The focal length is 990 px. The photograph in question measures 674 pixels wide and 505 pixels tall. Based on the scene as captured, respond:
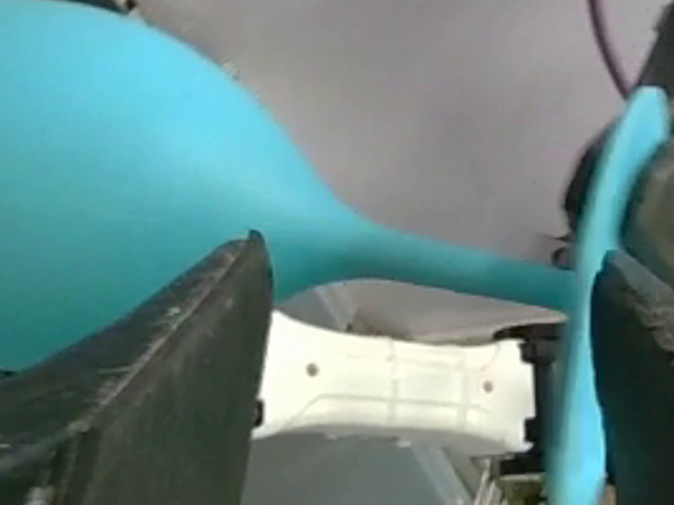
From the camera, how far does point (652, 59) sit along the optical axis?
0.232 metres

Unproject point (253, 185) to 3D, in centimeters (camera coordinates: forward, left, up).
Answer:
(18.1, 1.5, 1.2)

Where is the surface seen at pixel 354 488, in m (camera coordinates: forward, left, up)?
(0.814, -0.016, -0.185)

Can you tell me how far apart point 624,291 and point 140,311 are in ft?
0.189

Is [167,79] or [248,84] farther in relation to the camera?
[248,84]

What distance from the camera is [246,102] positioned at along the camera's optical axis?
192 millimetres

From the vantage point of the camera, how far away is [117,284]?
18.0 cm

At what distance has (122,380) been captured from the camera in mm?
94

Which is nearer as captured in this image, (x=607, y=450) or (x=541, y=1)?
(x=607, y=450)

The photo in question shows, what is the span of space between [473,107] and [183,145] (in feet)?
1.756

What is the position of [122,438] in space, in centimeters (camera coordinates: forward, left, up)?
(9.1, 1.8, -1.6)

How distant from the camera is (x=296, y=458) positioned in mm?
759

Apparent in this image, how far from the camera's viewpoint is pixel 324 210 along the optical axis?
18.5cm

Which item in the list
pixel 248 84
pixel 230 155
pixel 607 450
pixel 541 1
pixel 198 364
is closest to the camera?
pixel 198 364

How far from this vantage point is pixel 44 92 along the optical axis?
0.179m

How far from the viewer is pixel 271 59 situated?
0.729 metres

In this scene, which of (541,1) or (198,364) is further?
(541,1)

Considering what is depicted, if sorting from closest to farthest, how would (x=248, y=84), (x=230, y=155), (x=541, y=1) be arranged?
(x=230, y=155)
(x=541, y=1)
(x=248, y=84)

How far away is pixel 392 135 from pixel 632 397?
0.629 m

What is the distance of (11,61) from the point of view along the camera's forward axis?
0.183 m

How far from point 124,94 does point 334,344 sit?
1.150 feet

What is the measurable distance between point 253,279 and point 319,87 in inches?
23.63
